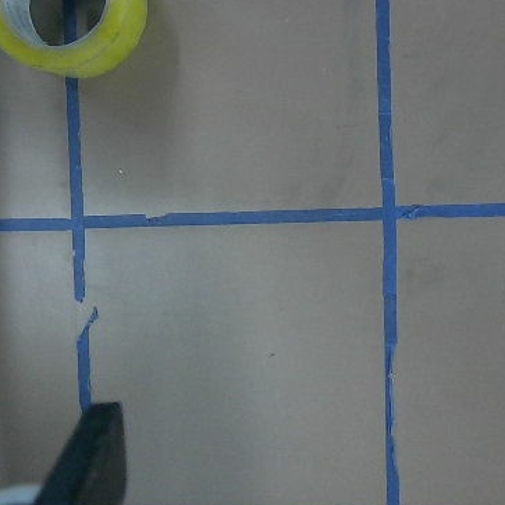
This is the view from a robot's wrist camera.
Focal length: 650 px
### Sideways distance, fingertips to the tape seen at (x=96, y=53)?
135 mm to the left

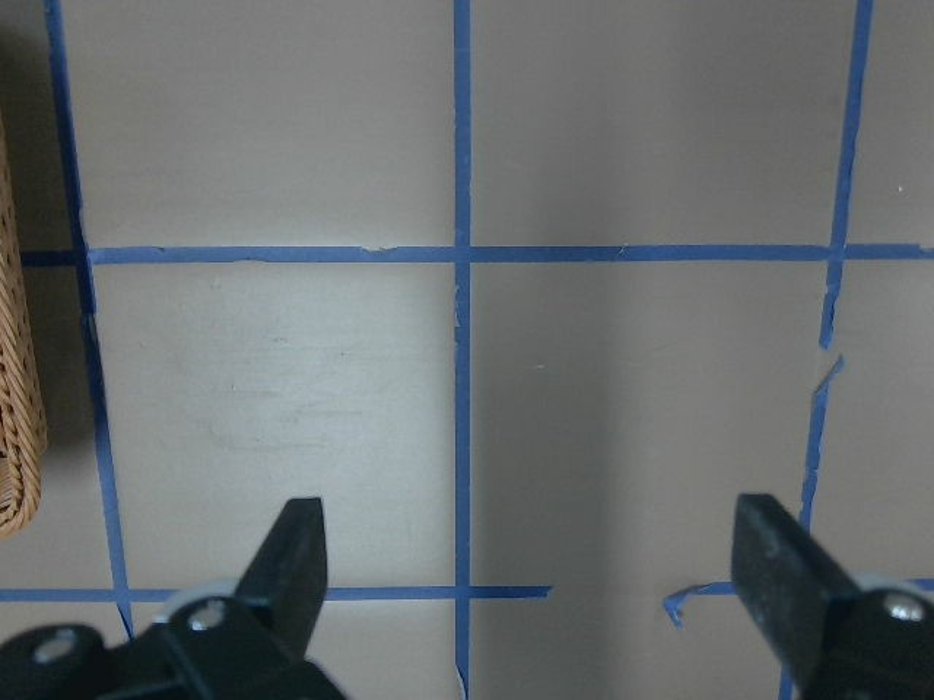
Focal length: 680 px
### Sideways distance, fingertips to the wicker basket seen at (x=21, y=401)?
272 mm to the left

